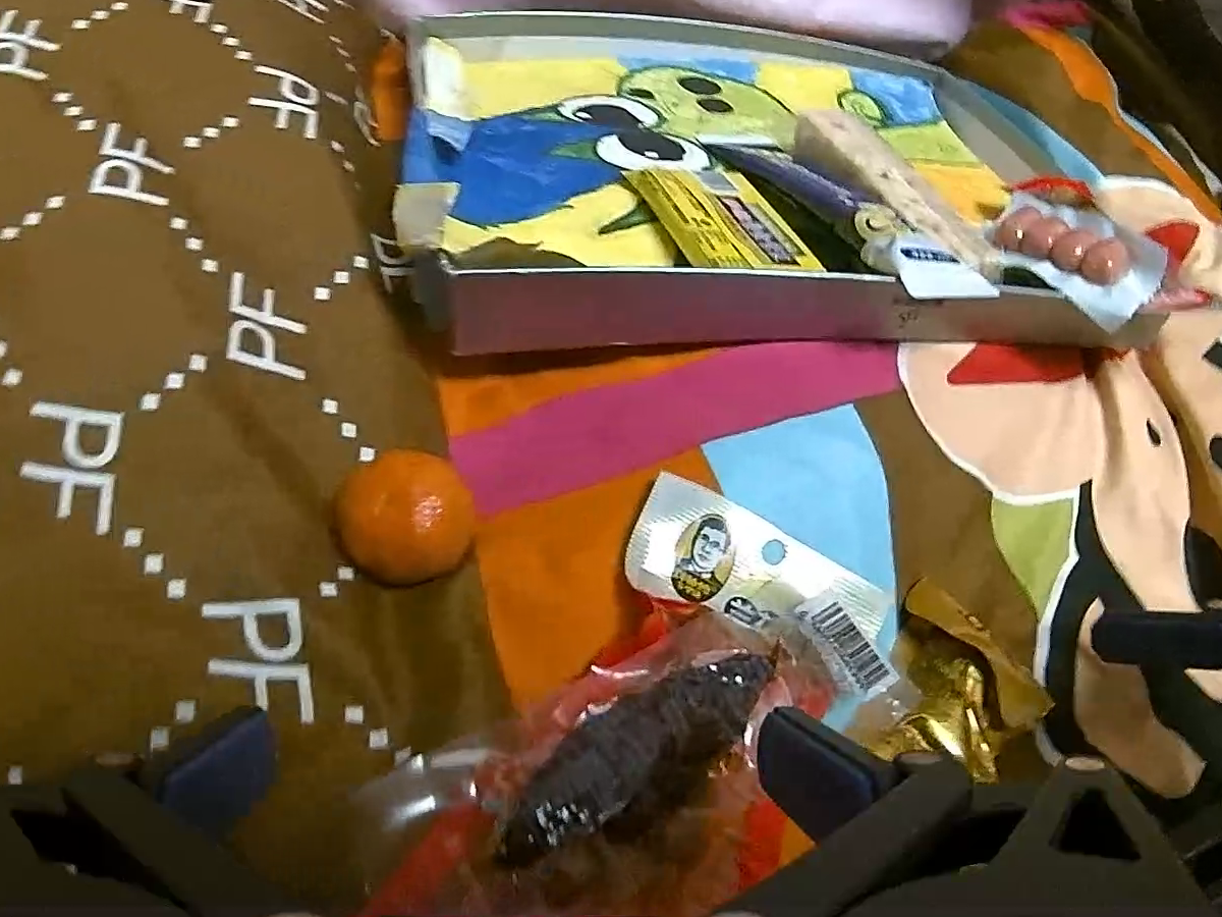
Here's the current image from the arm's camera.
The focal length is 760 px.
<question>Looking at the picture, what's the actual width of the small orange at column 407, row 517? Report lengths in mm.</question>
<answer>Roughly 38 mm</answer>
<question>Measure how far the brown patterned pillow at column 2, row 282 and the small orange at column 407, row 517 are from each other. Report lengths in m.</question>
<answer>Roughly 0.137 m</answer>
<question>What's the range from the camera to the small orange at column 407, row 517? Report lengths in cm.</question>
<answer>Roughly 19.5 cm</answer>
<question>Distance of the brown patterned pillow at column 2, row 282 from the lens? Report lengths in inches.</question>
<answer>Roughly 6.6 in</answer>
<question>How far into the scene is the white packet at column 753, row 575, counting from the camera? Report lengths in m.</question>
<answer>Roughly 0.208 m</answer>
